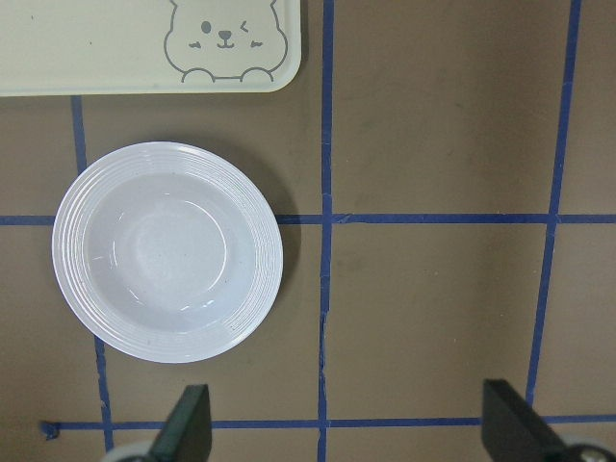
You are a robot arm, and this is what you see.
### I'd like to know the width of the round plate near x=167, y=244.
22.1 cm

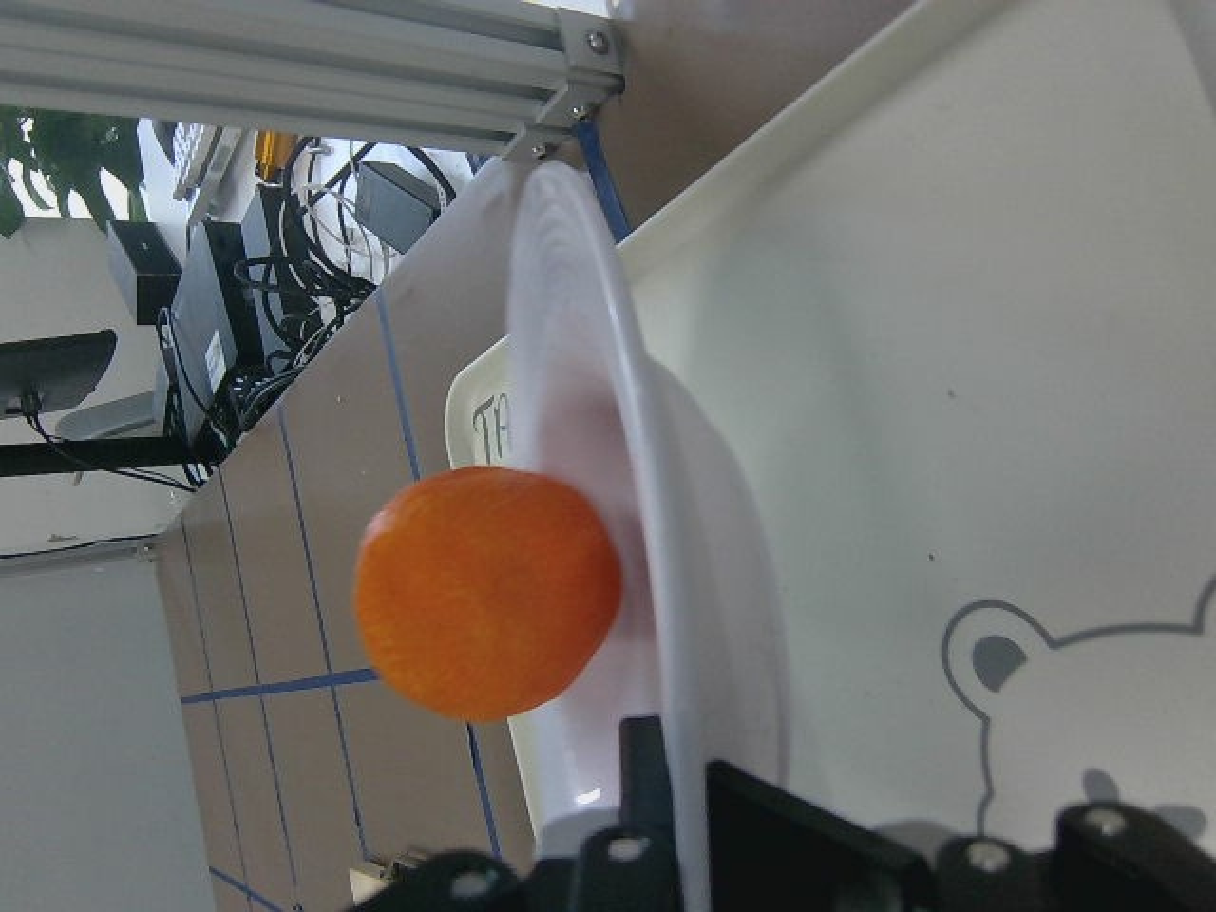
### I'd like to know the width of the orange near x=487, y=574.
6.5 cm

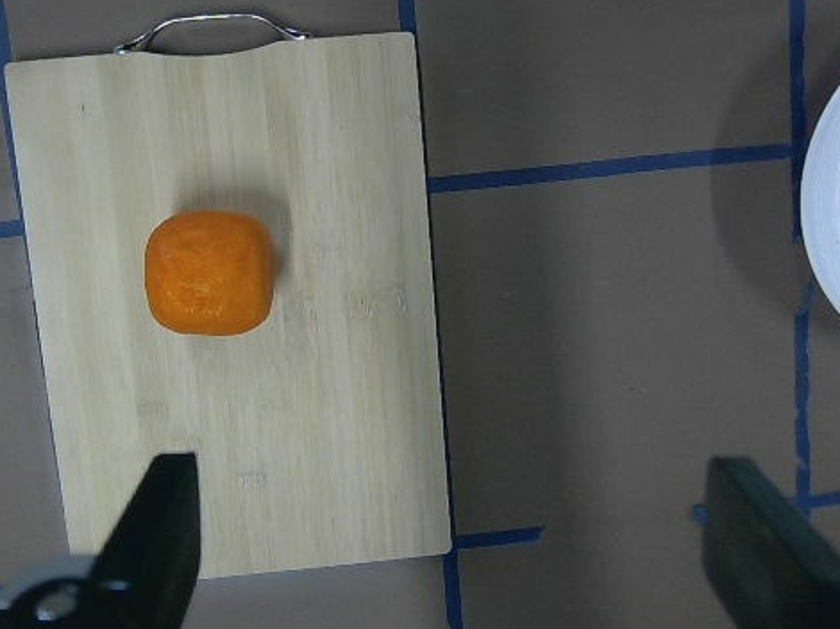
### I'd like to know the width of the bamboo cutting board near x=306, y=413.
23.7 cm

